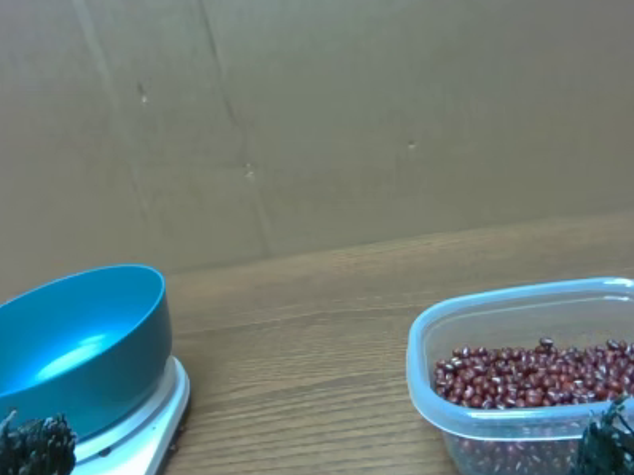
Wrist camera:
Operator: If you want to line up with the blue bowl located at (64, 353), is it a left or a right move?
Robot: left
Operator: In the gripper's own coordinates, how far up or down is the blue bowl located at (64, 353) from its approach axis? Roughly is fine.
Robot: 19 cm down
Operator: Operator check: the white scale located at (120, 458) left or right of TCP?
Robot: left
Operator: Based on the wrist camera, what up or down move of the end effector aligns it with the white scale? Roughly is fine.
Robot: 20 cm down
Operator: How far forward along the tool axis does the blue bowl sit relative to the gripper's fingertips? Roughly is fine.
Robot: about 29 cm
